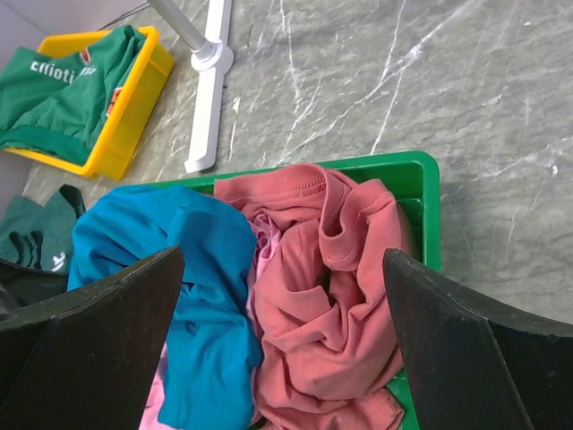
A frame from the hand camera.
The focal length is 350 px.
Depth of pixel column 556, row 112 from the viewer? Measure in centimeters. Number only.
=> 29.7
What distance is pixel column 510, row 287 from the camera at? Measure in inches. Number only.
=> 10.7
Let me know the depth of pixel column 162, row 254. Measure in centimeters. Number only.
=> 13.0
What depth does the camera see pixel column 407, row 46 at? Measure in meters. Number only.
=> 0.385
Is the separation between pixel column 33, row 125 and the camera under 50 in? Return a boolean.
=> true
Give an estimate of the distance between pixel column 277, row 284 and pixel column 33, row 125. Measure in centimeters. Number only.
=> 61.8
